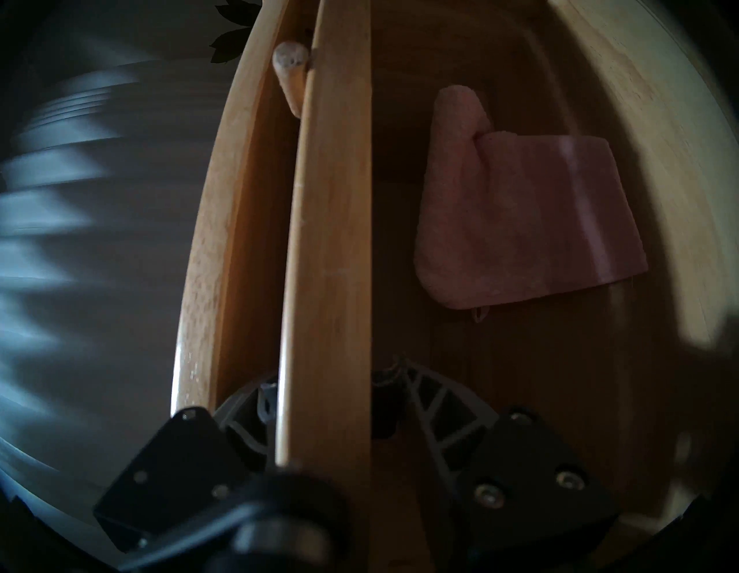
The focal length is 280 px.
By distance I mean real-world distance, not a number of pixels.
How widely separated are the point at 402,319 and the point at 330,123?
12.58 inches

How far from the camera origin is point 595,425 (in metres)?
0.142

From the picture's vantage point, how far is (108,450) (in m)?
0.686

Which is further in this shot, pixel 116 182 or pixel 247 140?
pixel 116 182

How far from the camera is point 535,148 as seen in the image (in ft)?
0.597

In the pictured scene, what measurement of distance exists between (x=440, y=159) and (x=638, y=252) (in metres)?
0.155

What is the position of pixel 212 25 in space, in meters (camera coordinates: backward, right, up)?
(-1.122, -0.781, 1.318)

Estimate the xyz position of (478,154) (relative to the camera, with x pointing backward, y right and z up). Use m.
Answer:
(-0.221, 0.093, 0.108)

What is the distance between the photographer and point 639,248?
0.126m

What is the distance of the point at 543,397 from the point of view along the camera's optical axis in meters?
0.188

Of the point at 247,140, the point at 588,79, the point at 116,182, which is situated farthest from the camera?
the point at 116,182

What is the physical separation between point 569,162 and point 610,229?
0.051 meters

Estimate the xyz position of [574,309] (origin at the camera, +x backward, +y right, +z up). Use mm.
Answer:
(-171, 137, -16)

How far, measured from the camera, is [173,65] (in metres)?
1.176

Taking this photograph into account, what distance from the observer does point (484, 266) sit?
213mm

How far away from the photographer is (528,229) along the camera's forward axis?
0.616ft

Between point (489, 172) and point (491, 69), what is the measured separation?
0.443 ft

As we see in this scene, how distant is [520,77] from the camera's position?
8.60 inches

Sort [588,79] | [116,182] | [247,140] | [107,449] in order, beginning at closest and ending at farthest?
1. [247,140]
2. [588,79]
3. [107,449]
4. [116,182]

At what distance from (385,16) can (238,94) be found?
197mm

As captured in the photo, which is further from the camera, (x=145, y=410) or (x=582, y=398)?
(x=145, y=410)

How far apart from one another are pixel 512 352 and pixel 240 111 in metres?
0.247

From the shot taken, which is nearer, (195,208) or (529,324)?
(529,324)
